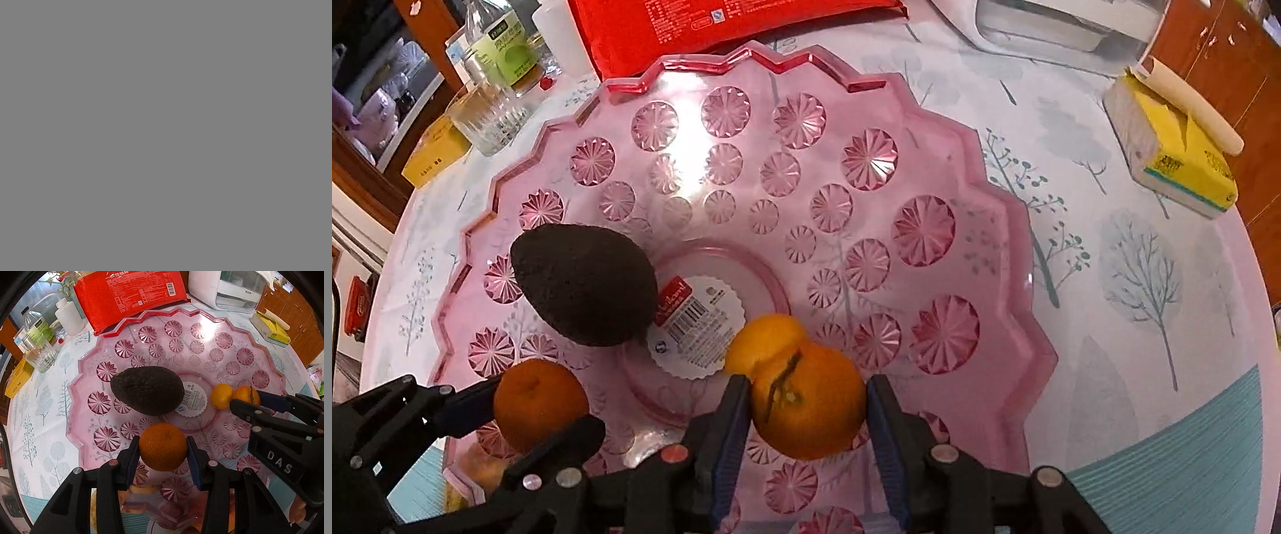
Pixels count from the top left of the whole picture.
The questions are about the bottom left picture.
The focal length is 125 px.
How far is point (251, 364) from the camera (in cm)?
14.5
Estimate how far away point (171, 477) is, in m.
0.109
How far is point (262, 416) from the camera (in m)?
0.072
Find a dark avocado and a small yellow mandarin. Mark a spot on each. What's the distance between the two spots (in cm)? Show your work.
Dark avocado: at (147, 390), depth ≈ 11.5 cm
Small yellow mandarin: at (221, 395), depth ≈ 14.1 cm
Difference in the image plane ≈ 8.6 cm
Depth difference = 14.1 − 11.5 = 2.6 cm
Total distance = √(difference in the image plane² + depth difference²) = √(8.6² + 2.6²) = 9.0 cm
